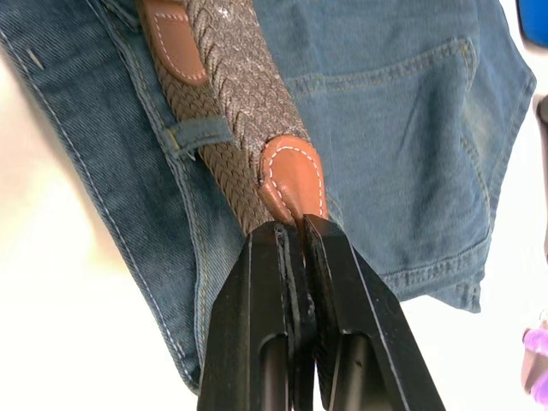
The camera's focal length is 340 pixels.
In camera coordinates, the spot at pixel <437, 13> has a depth of 263 mm.
In this image, the depth of the spot at pixel <174, 336> is roughly 168 mm.
Weighing the spot at pixel <84, 158> against the spot at pixel <419, 43> for camera distance, the nearer is the spot at pixel <84, 158>.
A straight line from the spot at pixel <84, 158> to the spot at pixel <437, 13> would be 275 mm long.
